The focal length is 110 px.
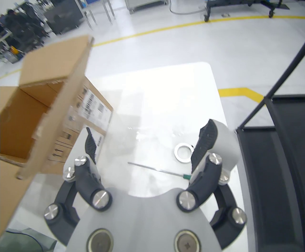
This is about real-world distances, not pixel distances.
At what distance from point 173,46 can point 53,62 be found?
164.1 cm

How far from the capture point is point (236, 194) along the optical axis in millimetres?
234

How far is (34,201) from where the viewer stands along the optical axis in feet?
1.110

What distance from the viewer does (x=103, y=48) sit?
1.992 meters

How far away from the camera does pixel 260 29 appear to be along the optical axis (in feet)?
4.432

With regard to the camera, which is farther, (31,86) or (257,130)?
(257,130)

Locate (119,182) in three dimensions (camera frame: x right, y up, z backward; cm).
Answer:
(-7.9, -16.3, -30.7)

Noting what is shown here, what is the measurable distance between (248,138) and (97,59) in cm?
225.7

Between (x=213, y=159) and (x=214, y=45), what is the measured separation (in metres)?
1.850

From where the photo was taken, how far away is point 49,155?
20.1 cm

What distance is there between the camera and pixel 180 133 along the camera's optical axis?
326 mm

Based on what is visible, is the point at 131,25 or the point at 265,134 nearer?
the point at 265,134

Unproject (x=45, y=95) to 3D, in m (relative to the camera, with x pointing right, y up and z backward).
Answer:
(-0.360, 0.097, -0.382)

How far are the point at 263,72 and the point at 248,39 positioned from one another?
2.127 feet

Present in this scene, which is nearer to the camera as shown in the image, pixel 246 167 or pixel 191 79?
pixel 191 79

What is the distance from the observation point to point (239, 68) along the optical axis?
112.6 cm

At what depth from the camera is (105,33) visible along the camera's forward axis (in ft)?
7.401
